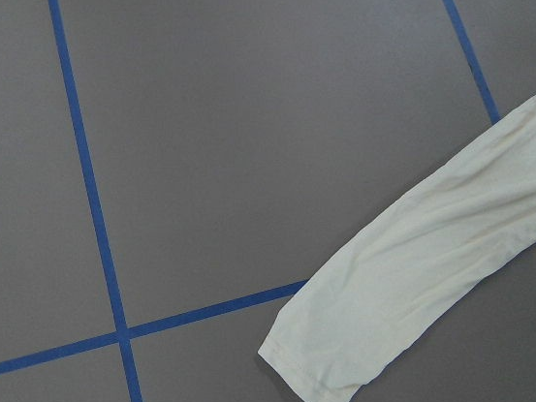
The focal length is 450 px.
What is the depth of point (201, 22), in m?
0.467
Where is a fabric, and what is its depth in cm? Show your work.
Position in the image: (474, 213)
Endpoints: (389, 207), (464, 294)
Size in pixels = √((464 - 389)² + (294 - 207)²) = 115 px
Real size ≈ 10.3 cm
Depth = focal length · real size / size in pixels = 450 · 10.3 / 115 = 40.3 cm
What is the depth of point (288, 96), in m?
0.451
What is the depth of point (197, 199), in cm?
43.2
